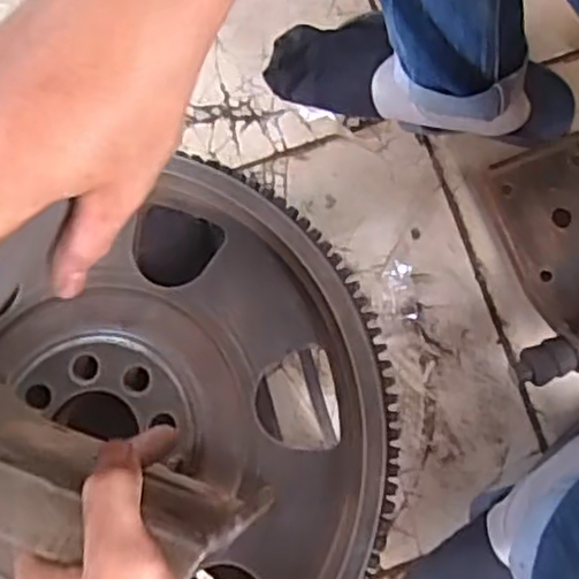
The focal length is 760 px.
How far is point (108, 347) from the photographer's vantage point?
439 millimetres

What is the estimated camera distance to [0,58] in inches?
10.01

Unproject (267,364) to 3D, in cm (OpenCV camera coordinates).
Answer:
(-1.0, 3.9, 42.7)

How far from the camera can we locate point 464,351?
72.5 cm

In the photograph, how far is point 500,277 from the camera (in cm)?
72.3

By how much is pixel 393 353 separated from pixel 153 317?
13.82 inches

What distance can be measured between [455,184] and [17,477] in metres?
0.527

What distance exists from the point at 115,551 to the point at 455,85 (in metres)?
0.433

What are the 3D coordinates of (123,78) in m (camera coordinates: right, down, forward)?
(-0.054, -0.070, 0.249)

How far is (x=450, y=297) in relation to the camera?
728 mm

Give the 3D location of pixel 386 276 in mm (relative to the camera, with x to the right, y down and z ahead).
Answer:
(96, -15, 737)

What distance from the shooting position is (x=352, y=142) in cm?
75.5

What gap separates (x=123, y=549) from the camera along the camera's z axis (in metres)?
0.295

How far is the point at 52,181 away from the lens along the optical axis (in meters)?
0.259

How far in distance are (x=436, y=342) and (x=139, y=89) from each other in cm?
52.9

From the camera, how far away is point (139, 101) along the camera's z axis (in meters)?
0.256

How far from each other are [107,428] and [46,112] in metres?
0.224
